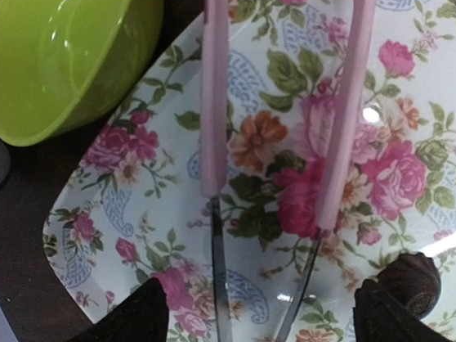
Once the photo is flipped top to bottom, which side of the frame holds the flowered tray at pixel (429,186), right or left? right
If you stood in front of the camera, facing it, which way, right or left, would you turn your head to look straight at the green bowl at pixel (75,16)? right
